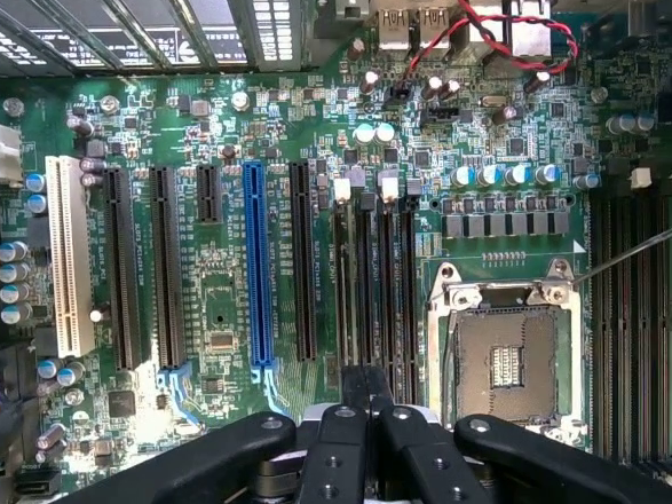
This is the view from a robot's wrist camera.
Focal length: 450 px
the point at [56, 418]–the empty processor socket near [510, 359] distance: 22 centimetres.
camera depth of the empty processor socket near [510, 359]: 22 centimetres.
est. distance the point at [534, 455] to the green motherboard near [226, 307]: 15 centimetres.
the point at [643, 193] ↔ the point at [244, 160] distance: 19 centimetres.
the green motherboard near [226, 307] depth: 21 centimetres.
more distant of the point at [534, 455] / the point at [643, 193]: The point at [643, 193].
